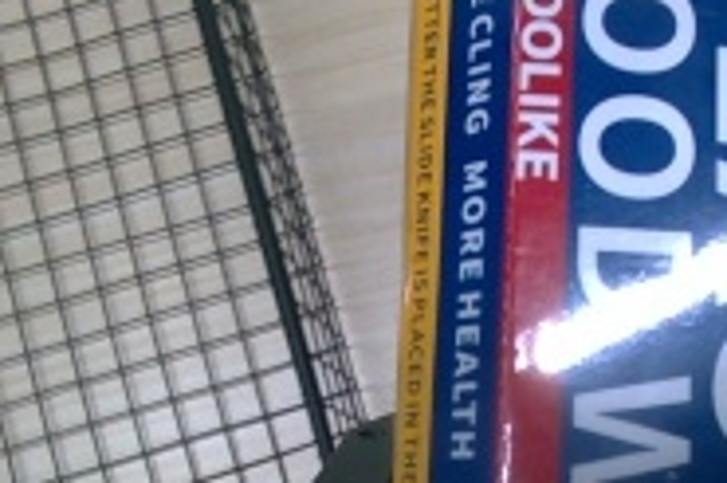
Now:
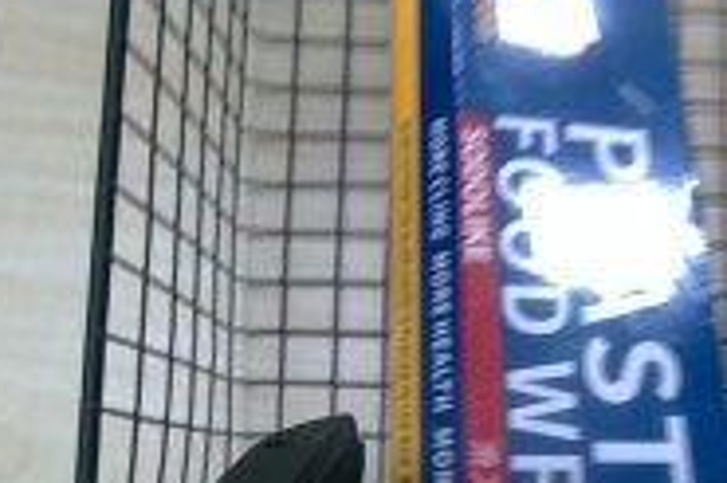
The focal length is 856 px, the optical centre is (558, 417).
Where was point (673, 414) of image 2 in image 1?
moved
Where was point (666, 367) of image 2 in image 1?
moved
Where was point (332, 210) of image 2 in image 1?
out of view
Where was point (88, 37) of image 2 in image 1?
out of view
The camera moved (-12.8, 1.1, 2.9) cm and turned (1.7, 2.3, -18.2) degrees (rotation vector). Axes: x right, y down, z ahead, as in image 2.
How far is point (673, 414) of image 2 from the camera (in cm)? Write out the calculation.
In image 1: it moved, so can't triangulate
Depth ≈ 12.0 cm
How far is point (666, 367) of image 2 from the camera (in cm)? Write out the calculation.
In image 1: it moved, so can't triangulate
Depth ≈ 12.3 cm
